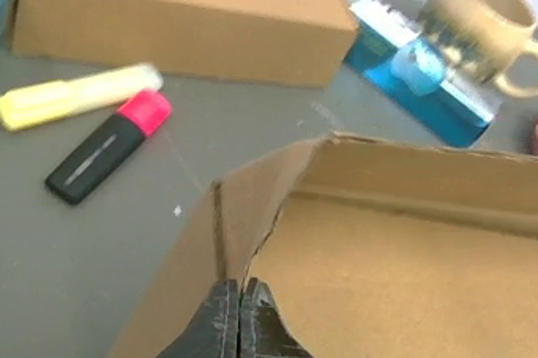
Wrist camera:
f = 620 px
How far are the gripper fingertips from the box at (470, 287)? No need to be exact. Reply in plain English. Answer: The distance separating the box at (470, 287) from the fingertips is 9 centimetres.
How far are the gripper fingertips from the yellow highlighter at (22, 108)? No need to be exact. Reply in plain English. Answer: The distance separating the yellow highlighter at (22, 108) from the fingertips is 27 centimetres.
